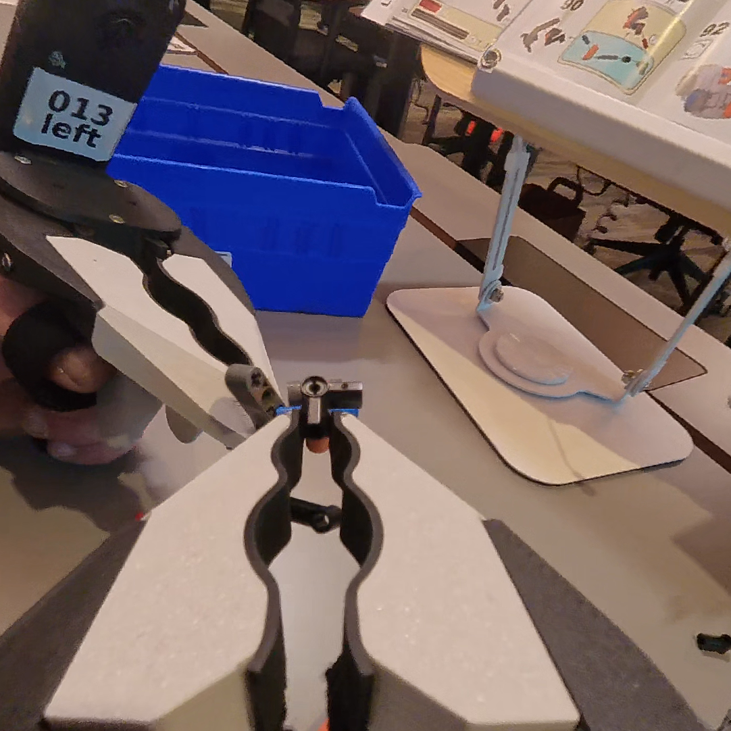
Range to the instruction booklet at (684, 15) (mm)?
340 millimetres

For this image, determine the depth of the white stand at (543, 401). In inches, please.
16.4 inches

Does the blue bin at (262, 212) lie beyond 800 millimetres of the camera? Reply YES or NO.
NO

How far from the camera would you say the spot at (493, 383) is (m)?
0.420 metres

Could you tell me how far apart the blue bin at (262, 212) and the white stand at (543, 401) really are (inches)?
9.4 inches

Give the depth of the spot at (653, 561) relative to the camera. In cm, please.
31.8 centimetres

